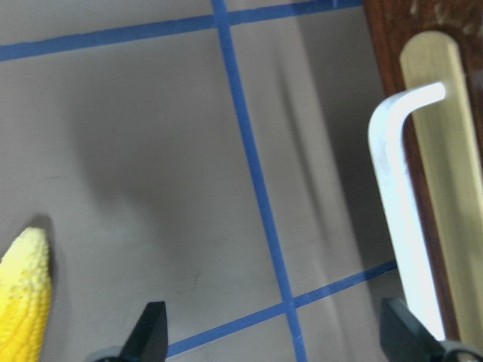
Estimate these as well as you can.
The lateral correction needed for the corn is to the left.
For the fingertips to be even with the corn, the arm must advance 5 cm.
